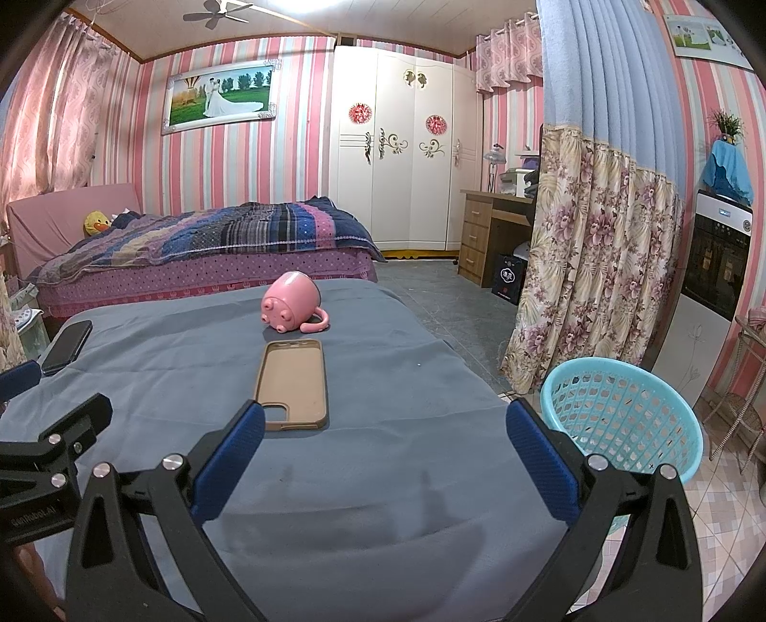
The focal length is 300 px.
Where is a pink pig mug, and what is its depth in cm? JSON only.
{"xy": [290, 307], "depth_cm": 39.5}
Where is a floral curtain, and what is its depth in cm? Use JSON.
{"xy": [589, 259], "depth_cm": 77.8}
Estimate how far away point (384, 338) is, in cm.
40.2
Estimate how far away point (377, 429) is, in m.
0.257
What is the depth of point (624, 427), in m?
0.330
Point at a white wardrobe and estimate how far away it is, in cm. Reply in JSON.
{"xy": [407, 163], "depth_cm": 252.9}
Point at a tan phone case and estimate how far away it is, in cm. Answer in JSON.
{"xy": [293, 383], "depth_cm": 30.7}
